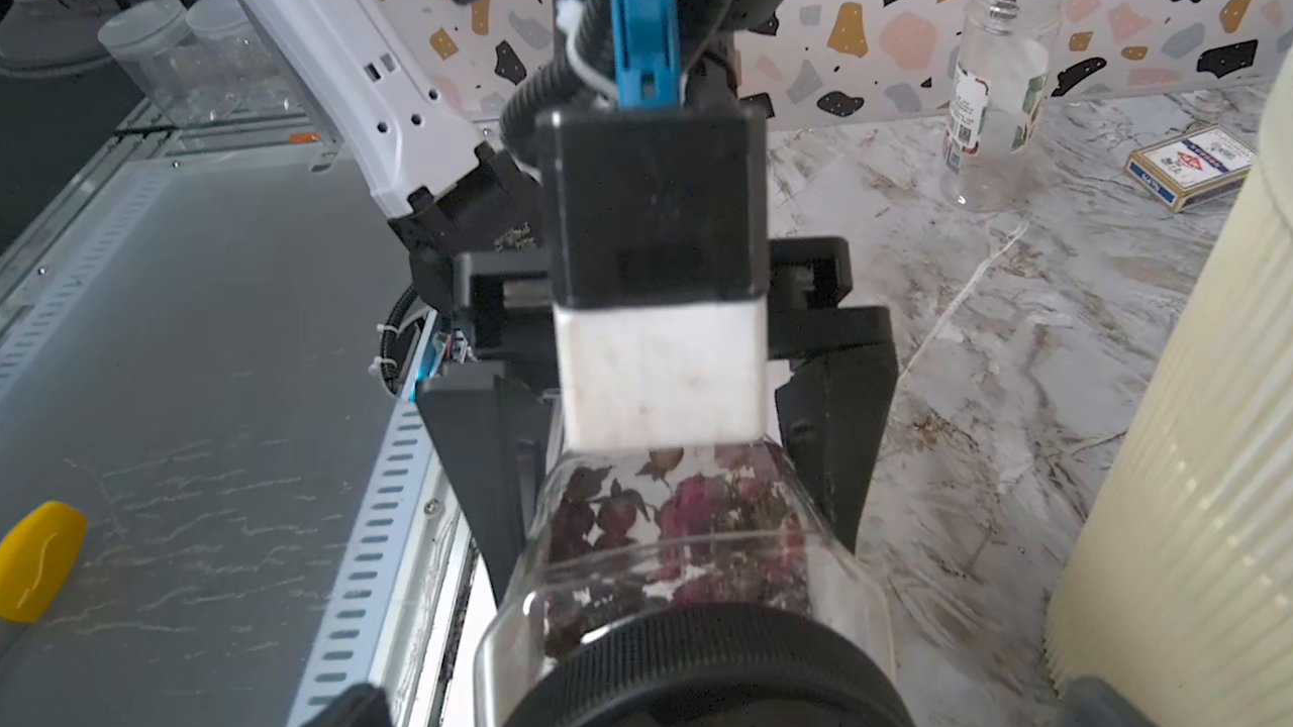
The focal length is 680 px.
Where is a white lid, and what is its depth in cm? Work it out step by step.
Pixel: (145, 28)
Edge pixels: (102, 45), (182, 15)
Size in pixels = √((182 − 102)² + (45 − 15)²) = 85 px
True size ≈ 8.8 cm
Depth = focal length × true size ÷ size in pixels = 680 × 8.8 ÷ 85 = 70.4 cm
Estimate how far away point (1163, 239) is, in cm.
52.9
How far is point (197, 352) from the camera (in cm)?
54.7
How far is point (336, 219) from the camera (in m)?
0.640
